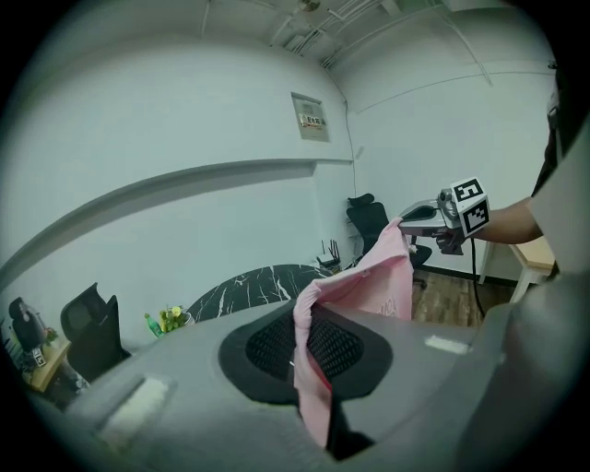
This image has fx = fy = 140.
1. Of the two, pixel (315, 121) and pixel (243, 203), which one is farther back?
pixel (315, 121)
2. Depth of pixel (259, 204) from the viewer?
around 1166 mm
3. Give me the depth of pixel (319, 122).
around 1303 mm
4. Is pixel (274, 337) located more distant from the camera compared to pixel (261, 258)?
no
5. Tell me the distance between pixel (176, 172) and pixel (319, 122).
around 1459 mm
